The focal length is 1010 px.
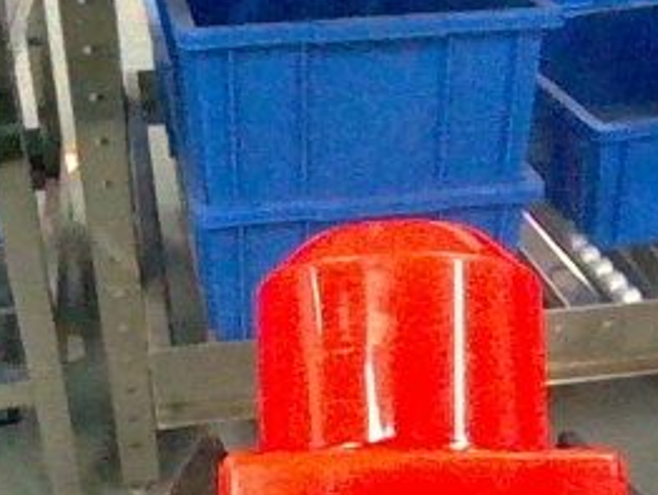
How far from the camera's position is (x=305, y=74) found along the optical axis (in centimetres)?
92.9

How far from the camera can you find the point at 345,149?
3.199 ft

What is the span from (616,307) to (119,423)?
0.610m

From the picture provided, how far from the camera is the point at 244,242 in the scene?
3.269 ft

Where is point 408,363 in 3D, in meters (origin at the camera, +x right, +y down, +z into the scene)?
(0.006, 0.009, 0.080)

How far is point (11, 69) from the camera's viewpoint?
36.47 inches

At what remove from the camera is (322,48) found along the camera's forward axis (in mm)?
921

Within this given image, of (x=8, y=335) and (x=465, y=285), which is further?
(x=8, y=335)

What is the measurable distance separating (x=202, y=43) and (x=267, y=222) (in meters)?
0.187

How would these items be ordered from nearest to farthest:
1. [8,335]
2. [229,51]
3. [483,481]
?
1. [483,481]
2. [229,51]
3. [8,335]

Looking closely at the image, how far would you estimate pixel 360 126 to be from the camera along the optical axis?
968 millimetres

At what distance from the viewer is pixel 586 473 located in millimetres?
75

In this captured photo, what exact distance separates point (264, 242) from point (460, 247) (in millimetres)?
918

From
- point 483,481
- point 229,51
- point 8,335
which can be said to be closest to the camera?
point 483,481

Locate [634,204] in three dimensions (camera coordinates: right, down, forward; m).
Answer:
(0.374, -0.050, 1.276)

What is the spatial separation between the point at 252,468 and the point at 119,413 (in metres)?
1.201

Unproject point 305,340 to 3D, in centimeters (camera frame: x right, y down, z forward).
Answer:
(-0.2, 0.8, 8.4)

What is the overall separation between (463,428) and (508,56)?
0.920 metres

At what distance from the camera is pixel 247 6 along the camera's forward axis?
1.335 meters

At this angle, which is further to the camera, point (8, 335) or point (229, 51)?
point (8, 335)

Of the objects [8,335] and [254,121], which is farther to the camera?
[8,335]

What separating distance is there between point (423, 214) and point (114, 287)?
356 millimetres

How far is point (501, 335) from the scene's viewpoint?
8.4cm
